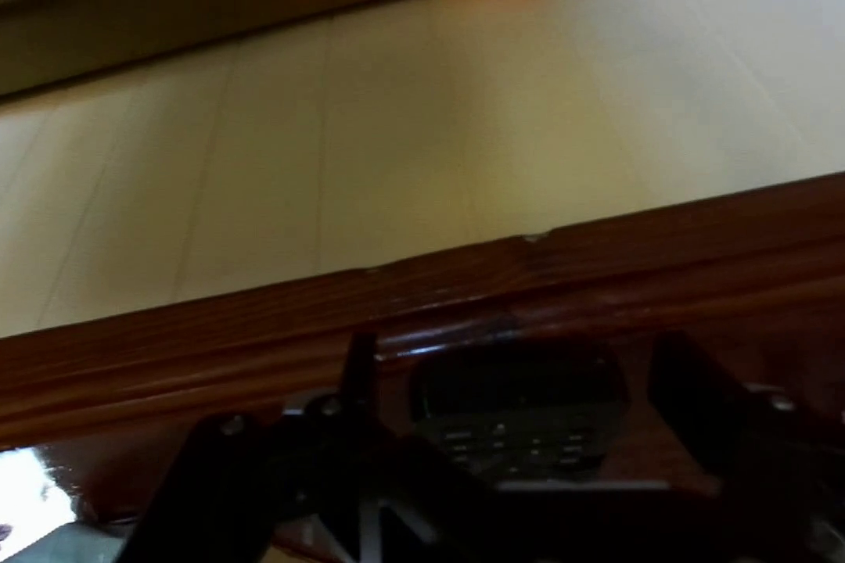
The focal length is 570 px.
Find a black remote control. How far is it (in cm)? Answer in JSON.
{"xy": [526, 425], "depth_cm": 16.3}
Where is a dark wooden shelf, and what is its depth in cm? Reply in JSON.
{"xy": [143, 376], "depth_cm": 17.9}
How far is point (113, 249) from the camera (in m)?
0.35
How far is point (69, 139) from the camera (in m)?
0.45
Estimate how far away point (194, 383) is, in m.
0.18
